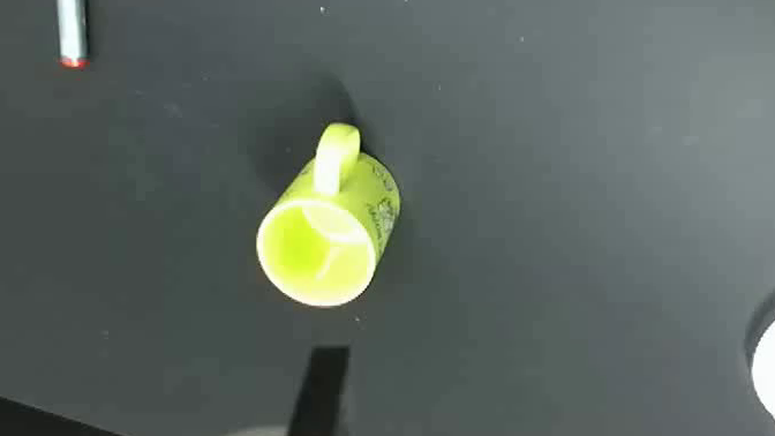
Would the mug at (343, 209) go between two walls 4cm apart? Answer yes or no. No
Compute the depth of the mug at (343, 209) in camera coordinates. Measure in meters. Approx. 0.585m
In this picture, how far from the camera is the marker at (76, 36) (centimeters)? Approx. 63.9cm
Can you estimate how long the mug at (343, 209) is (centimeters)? Approx. 12.3cm
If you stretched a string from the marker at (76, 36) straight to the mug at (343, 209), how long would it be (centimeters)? Approx. 25.2cm
